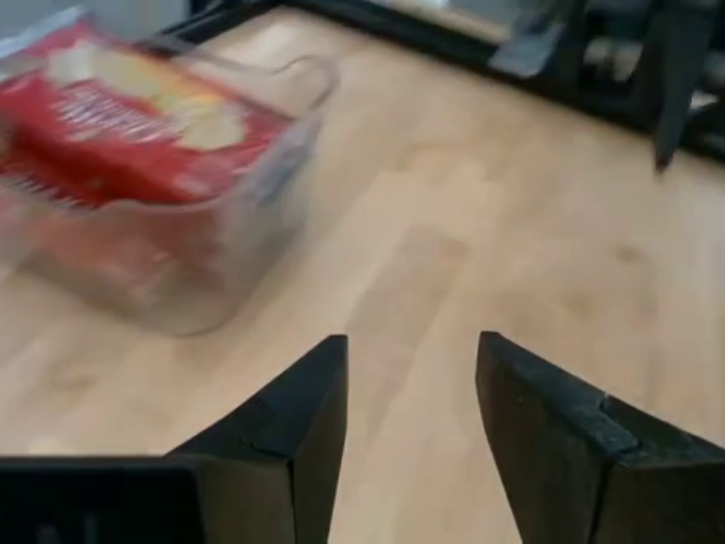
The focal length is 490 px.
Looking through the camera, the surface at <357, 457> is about 0.250 m away.
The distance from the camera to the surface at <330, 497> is 0.086 m.
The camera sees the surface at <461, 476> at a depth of 0.251 m.
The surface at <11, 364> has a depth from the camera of 0.255 m.
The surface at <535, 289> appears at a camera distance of 0.350 m.
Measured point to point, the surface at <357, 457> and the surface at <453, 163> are 0.286 m apart.
